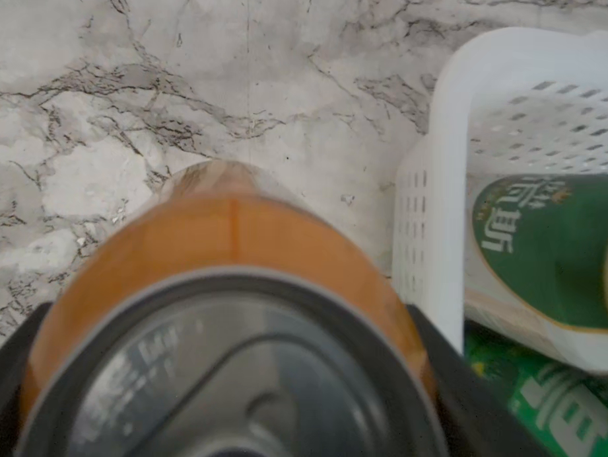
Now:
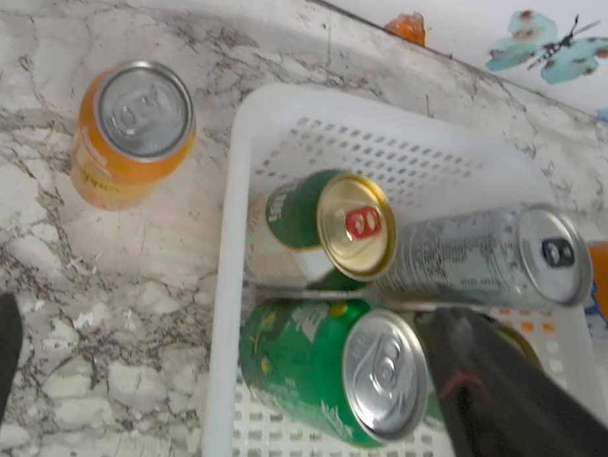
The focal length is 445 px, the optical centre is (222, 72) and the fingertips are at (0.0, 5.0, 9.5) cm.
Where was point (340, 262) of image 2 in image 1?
out of view
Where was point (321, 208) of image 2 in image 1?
out of view
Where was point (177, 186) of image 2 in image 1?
[324, 161]
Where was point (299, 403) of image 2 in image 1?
out of view
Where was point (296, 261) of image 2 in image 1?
[548, 331]
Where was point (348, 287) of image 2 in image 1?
out of view
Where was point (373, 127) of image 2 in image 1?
out of view
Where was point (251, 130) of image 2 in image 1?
[465, 106]
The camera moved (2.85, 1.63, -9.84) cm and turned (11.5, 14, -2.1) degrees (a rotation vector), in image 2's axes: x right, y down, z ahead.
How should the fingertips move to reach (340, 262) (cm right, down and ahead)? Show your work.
Match in image 1: out of view, so can't triangulate
Estimated depth: about 23.9 cm
Right of the camera: about 6.3 cm
Down from the camera: about 9.5 cm
Offset = (right, down, depth) - fingertips = (6.3, 9.5, 23.9) - (0.0, 5.0, 9.5) = (6.3, 4.5, 14.4) cm
Between the fingers? no
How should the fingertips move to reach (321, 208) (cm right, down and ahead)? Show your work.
Match in image 1: out of view, so can't triangulate
Estimated depth: about 24.7 cm
Right of the camera: about 5.5 cm
Down from the camera: about 7.0 cm
Offset = (right, down, depth) - fingertips = (5.5, 7.0, 24.7) - (0.0, 5.0, 9.5) = (5.5, 2.0, 15.2) cm
Between the fingers? no
